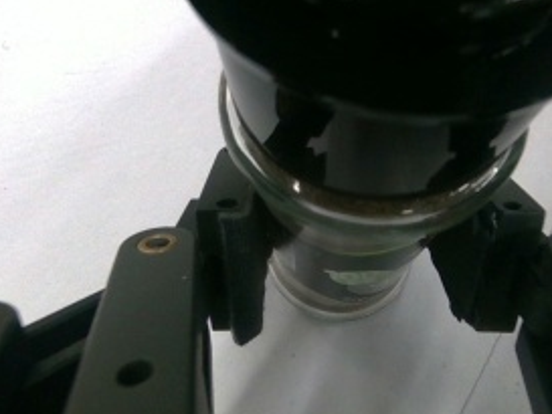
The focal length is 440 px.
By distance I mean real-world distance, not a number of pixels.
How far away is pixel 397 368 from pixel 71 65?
15.1 cm

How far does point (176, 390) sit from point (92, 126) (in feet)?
0.448

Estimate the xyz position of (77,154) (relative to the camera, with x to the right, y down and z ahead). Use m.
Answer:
(-0.064, -0.017, 0.151)

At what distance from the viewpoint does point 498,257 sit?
0.062m

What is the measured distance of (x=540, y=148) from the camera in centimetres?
14.0

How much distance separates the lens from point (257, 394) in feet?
0.384

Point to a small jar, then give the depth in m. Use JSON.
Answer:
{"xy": [350, 249], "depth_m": 0.061}

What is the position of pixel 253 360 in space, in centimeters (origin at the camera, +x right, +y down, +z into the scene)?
(-0.6, 4.2, 12.1)

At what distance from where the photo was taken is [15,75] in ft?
0.542

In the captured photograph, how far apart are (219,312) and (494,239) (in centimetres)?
4.4

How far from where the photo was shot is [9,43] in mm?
171

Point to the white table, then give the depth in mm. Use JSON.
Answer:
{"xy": [21, 106], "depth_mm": 160}

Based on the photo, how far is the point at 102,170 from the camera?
0.148m

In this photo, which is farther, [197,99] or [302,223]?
[197,99]

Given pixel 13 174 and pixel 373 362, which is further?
pixel 13 174

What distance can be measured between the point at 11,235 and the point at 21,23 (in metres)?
0.086

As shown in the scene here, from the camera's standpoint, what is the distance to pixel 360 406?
11.4cm

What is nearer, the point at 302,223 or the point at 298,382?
the point at 302,223

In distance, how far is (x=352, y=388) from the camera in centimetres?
11.6

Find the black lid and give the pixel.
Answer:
(407, 37)
